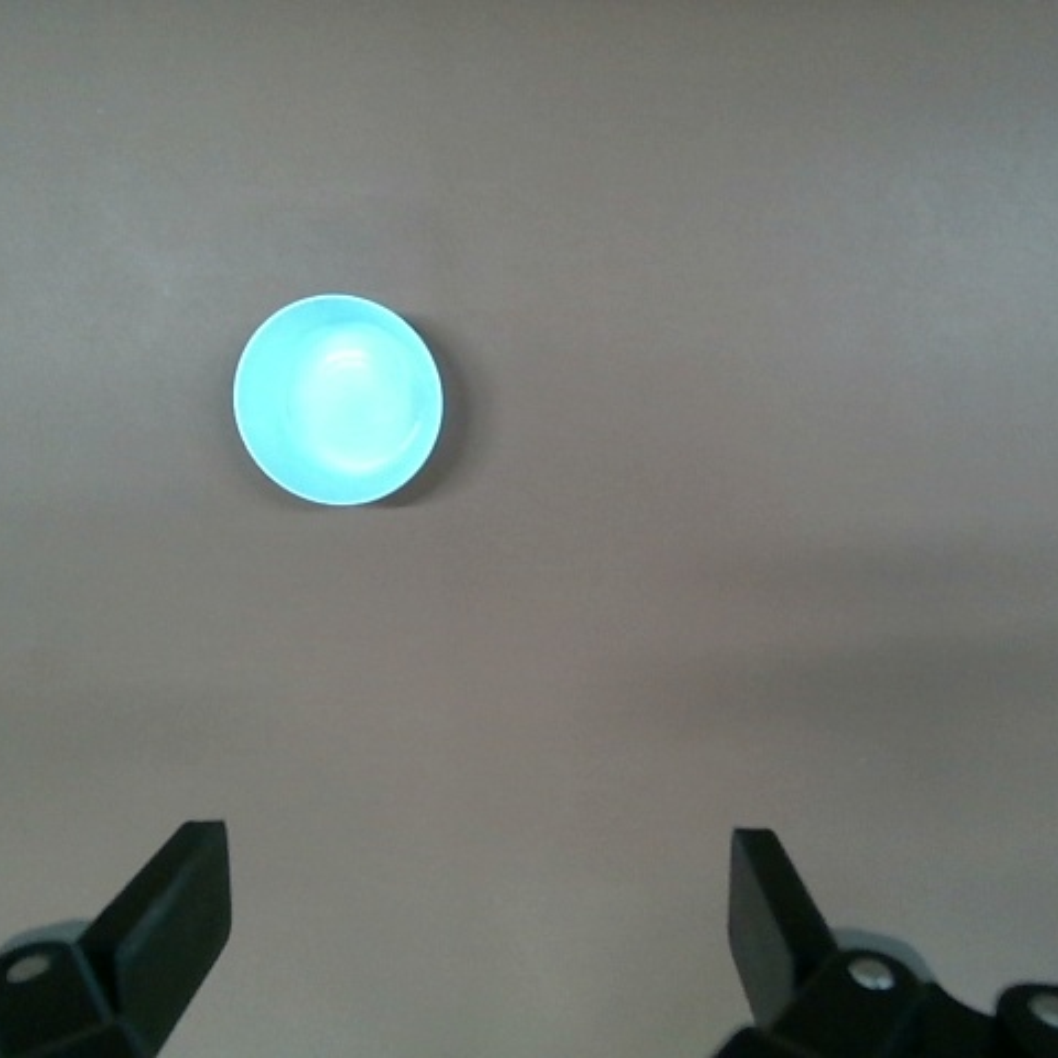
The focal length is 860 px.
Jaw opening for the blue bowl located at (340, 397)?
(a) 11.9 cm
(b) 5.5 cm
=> (a)
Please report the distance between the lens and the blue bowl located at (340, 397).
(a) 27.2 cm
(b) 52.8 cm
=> (b)
